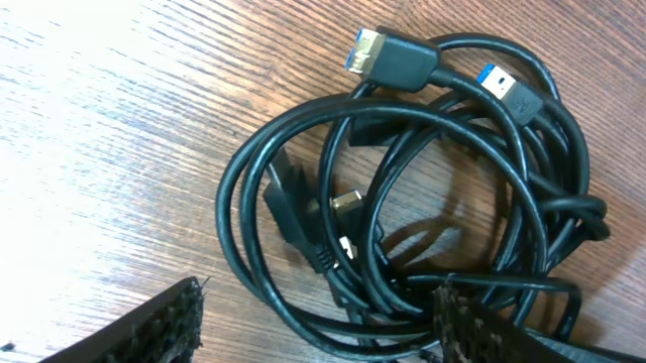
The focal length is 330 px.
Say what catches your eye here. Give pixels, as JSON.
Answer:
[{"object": "cables", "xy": [405, 202]}]

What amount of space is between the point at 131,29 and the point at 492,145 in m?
0.14

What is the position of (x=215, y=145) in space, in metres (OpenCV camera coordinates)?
(-0.042, -0.014, 0.127)

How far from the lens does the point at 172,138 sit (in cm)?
12.4

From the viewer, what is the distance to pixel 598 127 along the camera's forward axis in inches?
6.37

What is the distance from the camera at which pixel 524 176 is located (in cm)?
12.8

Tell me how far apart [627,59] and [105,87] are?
8.94 inches

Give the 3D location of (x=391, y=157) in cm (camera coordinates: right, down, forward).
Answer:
(2.6, -0.9, 12.5)

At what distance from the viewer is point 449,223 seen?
158 mm

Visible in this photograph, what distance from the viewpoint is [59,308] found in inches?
5.16

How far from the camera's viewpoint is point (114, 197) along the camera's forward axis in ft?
0.41

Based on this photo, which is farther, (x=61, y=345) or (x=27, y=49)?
(x=61, y=345)

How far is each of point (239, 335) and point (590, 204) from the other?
16.4 cm

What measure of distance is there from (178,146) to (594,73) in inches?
7.47

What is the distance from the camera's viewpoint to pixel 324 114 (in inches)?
4.24

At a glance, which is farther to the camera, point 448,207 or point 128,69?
point 448,207

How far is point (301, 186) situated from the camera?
0.12m

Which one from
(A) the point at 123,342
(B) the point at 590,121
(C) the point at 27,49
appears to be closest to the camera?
(A) the point at 123,342
